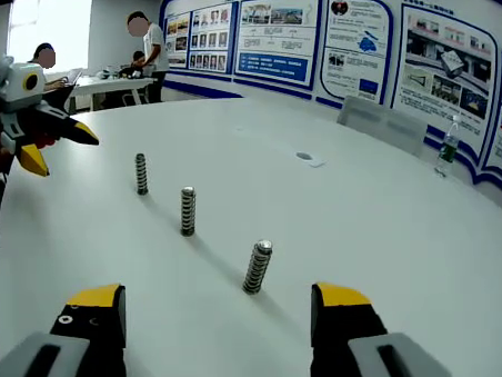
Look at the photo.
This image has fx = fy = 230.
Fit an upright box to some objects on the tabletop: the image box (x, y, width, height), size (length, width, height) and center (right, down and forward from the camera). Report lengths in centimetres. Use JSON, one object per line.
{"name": "metal spring", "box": [242, 240, 30, 55], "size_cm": [1.5, 0.7, 5.8], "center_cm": [0.5, 6.9, 18.8]}

